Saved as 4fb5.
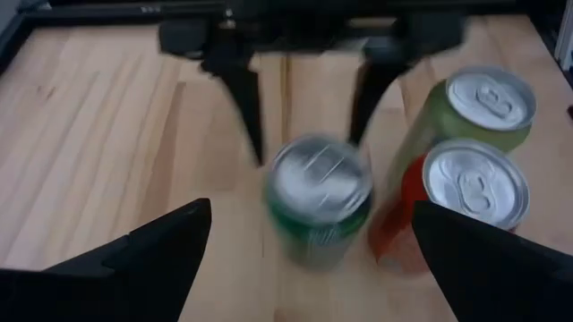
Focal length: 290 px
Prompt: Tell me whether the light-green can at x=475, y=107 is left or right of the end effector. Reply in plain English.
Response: Relative to the end effector, the light-green can at x=475, y=107 falls on the right.

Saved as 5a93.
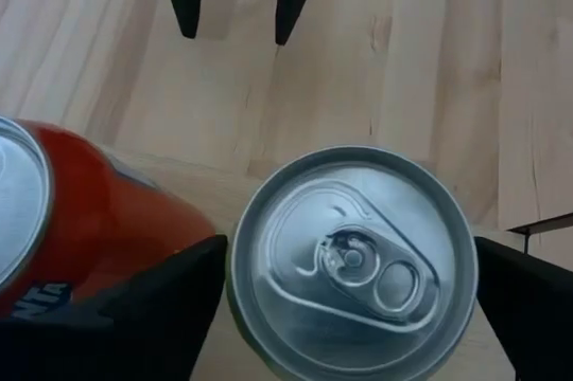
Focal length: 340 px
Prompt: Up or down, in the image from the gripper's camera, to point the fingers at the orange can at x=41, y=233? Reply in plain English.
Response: To face the orange can at x=41, y=233 head-on, the arm should shift in its camera frame up.

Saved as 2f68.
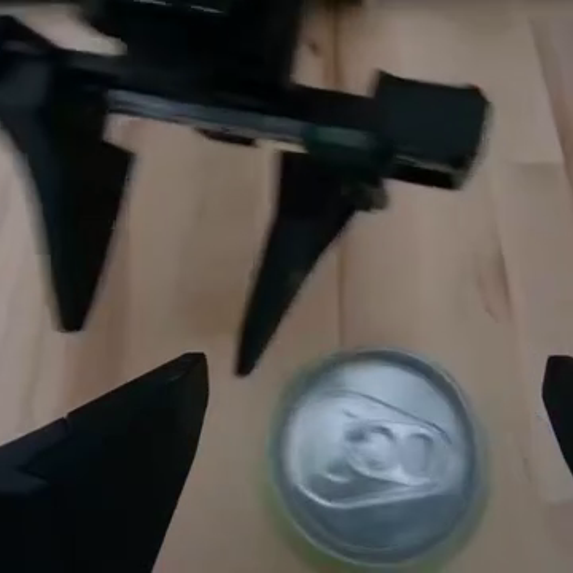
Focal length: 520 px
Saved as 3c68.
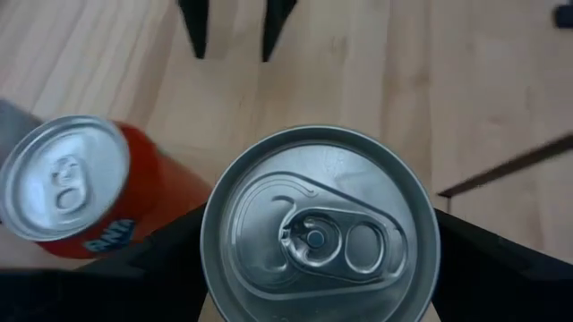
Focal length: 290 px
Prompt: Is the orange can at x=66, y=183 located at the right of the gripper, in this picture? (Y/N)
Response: N.

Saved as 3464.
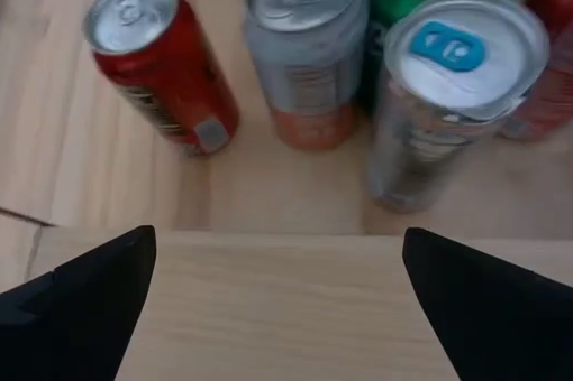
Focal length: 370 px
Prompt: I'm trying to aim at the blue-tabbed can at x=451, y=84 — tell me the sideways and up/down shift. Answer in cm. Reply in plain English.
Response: Lining the jaws up with the blue-tabbed can at x=451, y=84 requires a translation of 6.2 cm right and 4.4 cm up.

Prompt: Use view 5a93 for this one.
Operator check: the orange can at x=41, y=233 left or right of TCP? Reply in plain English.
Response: Aligning the TCP with the orange can at x=41, y=233 requires a shift to the left.

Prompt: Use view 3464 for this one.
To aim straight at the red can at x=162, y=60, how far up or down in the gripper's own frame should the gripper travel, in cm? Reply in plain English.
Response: Seen from the wrist camera, the red can at x=162, y=60 sits off the gripper axis vertically, at 5.1 cm up.

